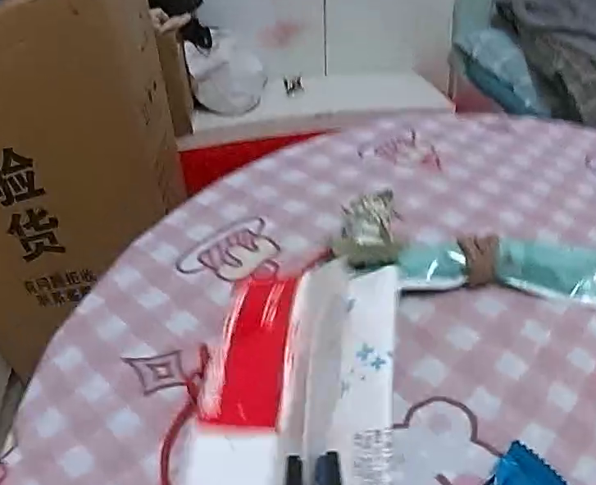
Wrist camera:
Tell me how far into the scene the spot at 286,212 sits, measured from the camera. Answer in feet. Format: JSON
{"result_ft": 0.9}
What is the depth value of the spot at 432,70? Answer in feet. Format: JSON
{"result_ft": 4.7}
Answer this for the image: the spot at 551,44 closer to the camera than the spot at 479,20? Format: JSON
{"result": true}
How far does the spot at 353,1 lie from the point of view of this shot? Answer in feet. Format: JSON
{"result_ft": 4.2}
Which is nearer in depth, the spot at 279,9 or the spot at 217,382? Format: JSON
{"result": "spot at 217,382"}
